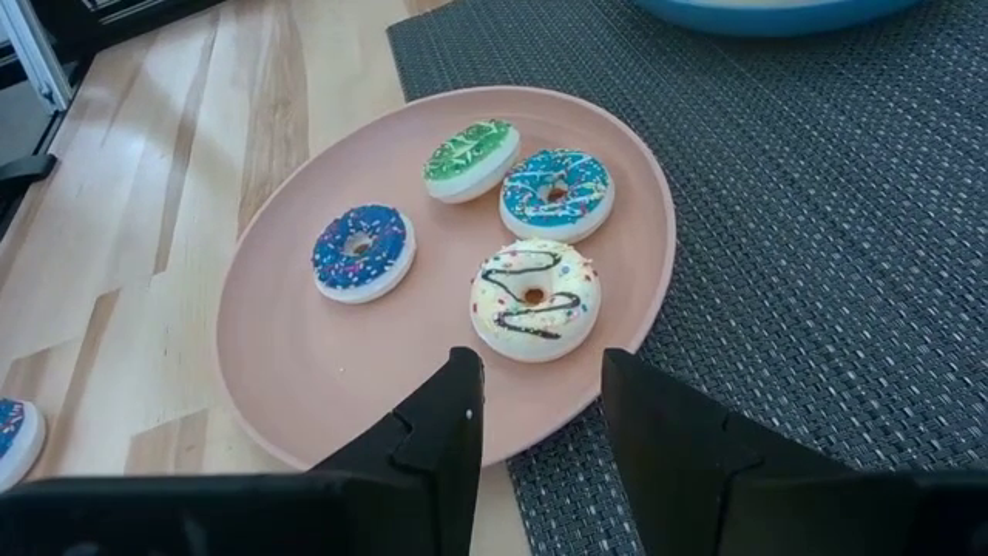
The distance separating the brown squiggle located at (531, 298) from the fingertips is 79 millimeters.
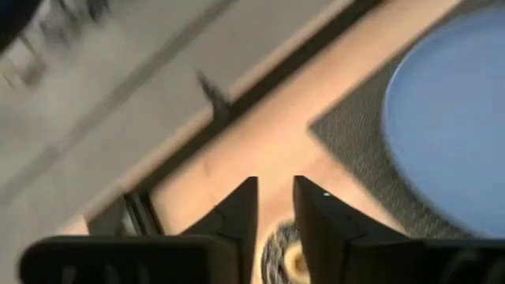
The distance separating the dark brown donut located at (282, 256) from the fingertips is 127 millimeters.
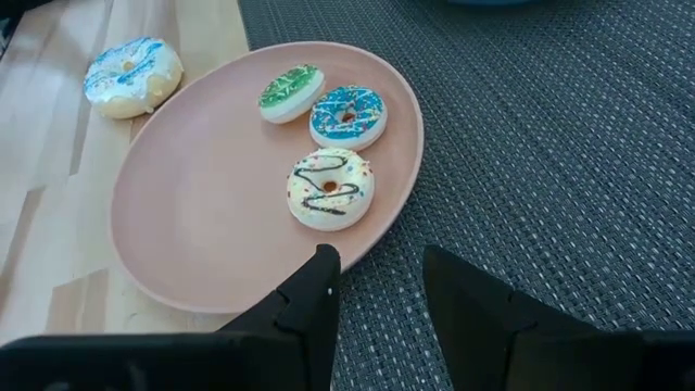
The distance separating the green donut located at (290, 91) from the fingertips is 149 millimeters.
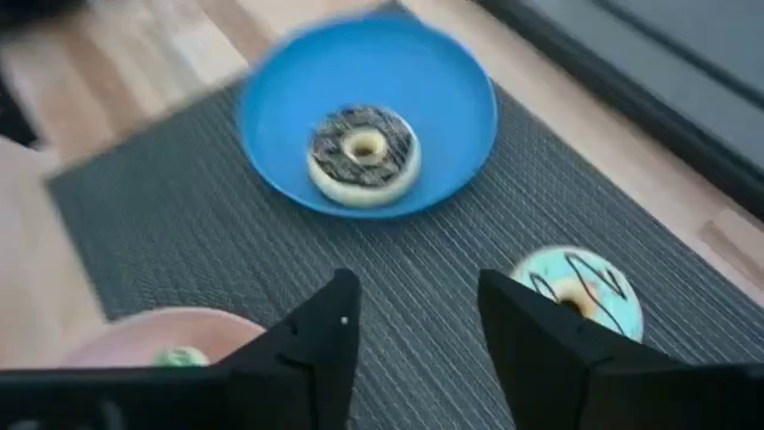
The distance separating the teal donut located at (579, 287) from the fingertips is 174 millimeters.
